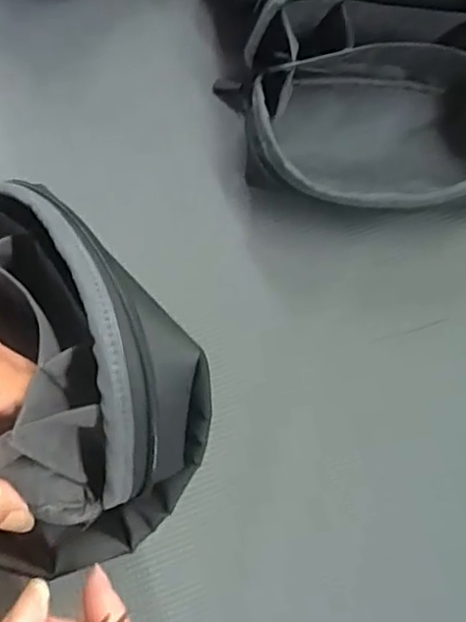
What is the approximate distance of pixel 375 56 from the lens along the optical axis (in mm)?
414

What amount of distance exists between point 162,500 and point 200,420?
4.4cm

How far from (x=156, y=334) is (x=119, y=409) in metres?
0.031

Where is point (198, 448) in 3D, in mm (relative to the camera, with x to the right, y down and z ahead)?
(-15, 57, 274)

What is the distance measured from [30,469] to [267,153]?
0.226m

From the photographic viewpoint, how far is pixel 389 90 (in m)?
0.421

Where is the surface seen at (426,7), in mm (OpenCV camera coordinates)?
(113, -179, 373)

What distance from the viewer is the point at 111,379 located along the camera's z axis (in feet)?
0.727

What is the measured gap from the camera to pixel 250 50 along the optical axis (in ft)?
1.282

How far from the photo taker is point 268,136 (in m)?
0.378

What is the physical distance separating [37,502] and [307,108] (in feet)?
0.949

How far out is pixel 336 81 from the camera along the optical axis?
40.9 centimetres

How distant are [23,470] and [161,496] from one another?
6.7 cm

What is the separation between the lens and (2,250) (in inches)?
11.29

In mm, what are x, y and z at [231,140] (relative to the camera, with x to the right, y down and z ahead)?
(-1, -120, 438)

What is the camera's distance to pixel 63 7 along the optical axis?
1.512ft

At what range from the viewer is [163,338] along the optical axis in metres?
0.237

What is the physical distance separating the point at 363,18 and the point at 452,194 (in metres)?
0.118
